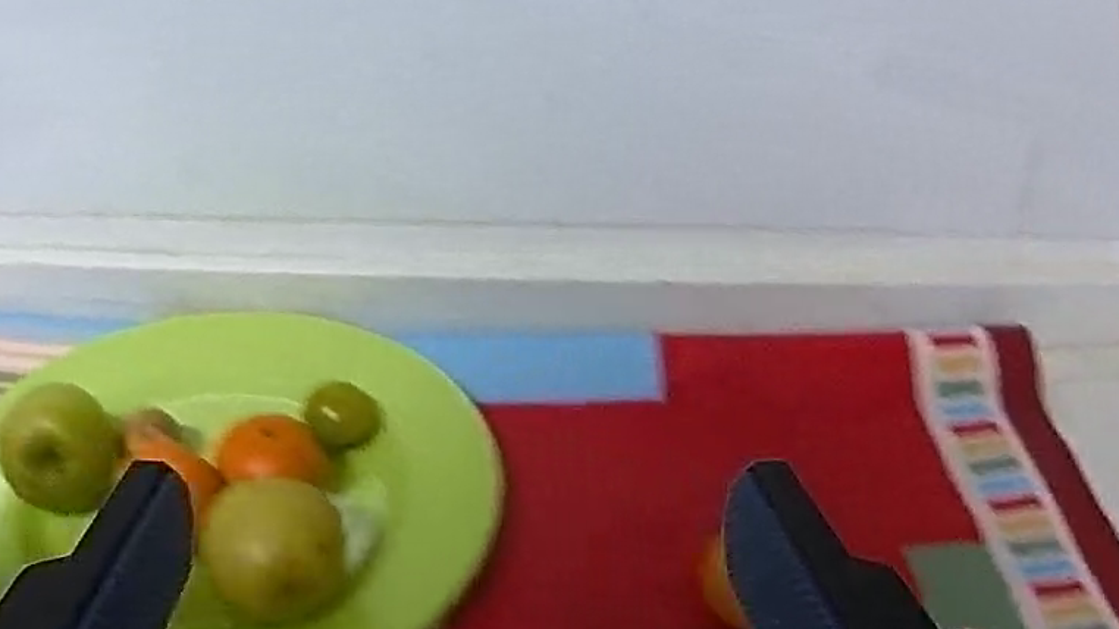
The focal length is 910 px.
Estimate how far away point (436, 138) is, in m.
0.402
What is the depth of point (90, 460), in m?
0.308
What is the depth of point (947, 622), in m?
0.271
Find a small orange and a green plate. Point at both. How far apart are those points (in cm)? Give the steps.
Small orange: at (269, 443), depth: about 31.4 cm
Green plate: at (432, 469), depth: about 33.5 cm
Difference in the image plane: about 6.0 cm
Depth difference = 33.5 - 31.4 = 2.1 cm
Total distance = sqrt(difference in the image plane^2 + depth difference^2) = sqrt(6.0^2 + 2.1^2) = 6.4 cm
